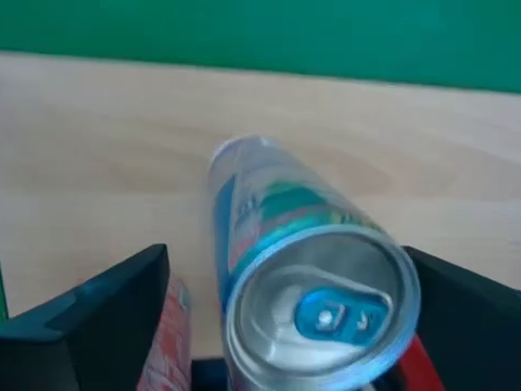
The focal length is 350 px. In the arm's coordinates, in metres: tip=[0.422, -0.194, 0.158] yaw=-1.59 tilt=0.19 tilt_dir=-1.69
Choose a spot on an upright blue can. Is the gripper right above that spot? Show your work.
Upright blue can: pixel (307, 276)
Spot straight below the gripper: (283, 260)
Gap right in the image ≈ -0.001 m
Gap up in the image ≈ 0.010 m (measured in the arm's xy plane; from this camera angle, the point appears below the landing spot)
Image right, in the arm's axes = (cos(yaw), sin(yaw)) = (cos(-1.59), sin(-1.59)) = (-0.019, -1.000)
Image up, in the arm's axes = (-sin(yaw), cos(yaw)) = (1.000, -0.019)
Move = gap right · image right + gap up · image up = -0.001 · (-0.019, -1.000) + 0.010 · (1.000, -0.019) = (0.010, 0.001) m
New position = tip + move = (0.422, -0.194) + (0.010, 0.001) = (0.432, -0.193) m
Distance to move = √(0.010² + 0.001²) = 0.010 m
Lined up (within 0.02 m)? 0.010 < 0.02, so yes
